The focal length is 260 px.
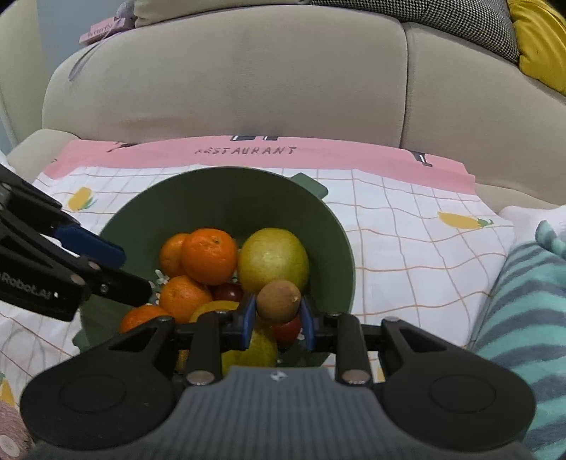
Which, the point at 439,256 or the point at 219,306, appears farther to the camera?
the point at 439,256

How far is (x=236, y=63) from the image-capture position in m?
0.410

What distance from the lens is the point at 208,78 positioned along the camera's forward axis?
0.426m

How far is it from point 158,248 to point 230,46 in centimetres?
40.3

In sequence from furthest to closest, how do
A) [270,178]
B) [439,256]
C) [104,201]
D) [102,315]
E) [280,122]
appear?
[280,122] → [104,201] → [439,256] → [270,178] → [102,315]

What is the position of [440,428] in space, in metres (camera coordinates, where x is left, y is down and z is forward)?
(-0.032, 0.038, 0.035)

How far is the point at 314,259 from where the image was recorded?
0.213 metres

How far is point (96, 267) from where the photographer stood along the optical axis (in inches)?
4.23

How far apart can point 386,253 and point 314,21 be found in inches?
16.95

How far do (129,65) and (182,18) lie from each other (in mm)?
156

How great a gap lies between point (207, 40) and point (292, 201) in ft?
1.370

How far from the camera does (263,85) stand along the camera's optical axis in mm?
423

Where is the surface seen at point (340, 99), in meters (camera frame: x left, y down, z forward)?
(-0.108, -0.244, 0.418)

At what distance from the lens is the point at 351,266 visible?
16.7cm

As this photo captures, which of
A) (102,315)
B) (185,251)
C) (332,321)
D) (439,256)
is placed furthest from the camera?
(439,256)

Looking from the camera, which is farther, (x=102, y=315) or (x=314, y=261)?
(x=314, y=261)

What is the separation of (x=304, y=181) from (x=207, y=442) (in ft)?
0.680

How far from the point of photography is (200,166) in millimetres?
384

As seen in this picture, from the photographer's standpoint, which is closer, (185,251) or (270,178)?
(185,251)

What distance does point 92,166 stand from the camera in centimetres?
40.5

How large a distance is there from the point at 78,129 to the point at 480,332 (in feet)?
2.833

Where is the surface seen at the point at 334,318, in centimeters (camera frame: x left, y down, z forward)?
(-2.1, 3.2, 9.9)

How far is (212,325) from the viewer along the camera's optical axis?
86 millimetres
